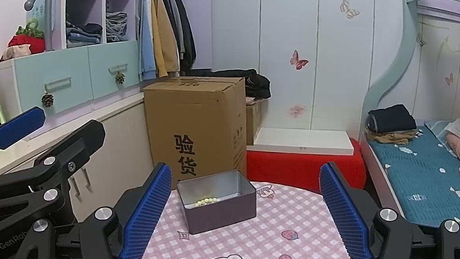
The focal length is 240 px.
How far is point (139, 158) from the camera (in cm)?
114.6
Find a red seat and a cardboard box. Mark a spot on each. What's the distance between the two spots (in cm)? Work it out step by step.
Red seat: at (294, 170), depth ~ 145.4 cm
Cardboard box: at (253, 111), depth ~ 147.8 cm
Gap in the image plane ~ 44.8 cm
Depth gap = 147.8 - 145.4 = 2.4 cm
Straight-line distance = sqrt(gap in the image plane**2 + depth gap**2) = sqrt(44.8**2 + 2.4**2) = 44.9 cm
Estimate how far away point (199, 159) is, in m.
1.157
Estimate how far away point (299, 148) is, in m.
1.473
